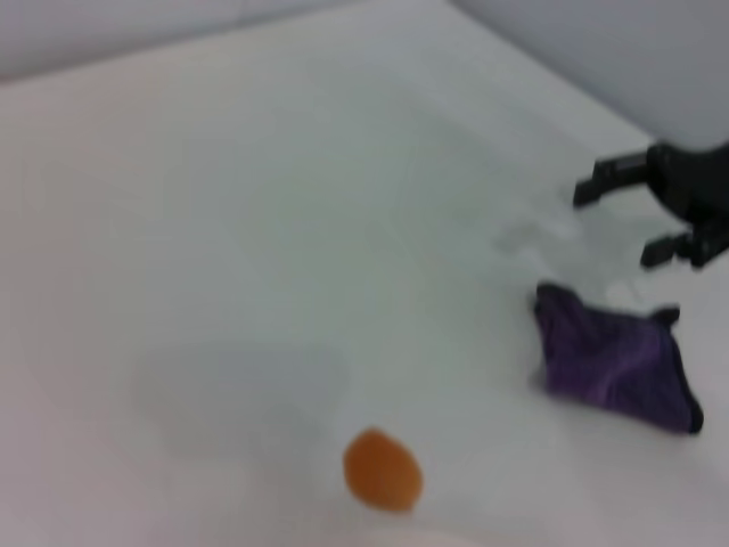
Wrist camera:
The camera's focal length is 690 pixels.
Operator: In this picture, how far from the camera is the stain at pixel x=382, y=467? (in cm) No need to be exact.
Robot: 33 centimeters.
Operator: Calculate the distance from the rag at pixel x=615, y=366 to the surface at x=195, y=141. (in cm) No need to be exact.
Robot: 30 centimeters.
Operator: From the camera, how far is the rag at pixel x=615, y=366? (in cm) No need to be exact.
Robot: 43 centimeters.
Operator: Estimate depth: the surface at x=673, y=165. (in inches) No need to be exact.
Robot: 19 inches.
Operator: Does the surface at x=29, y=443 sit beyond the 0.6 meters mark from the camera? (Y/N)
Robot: N.
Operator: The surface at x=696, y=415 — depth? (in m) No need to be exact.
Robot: 0.44 meters.
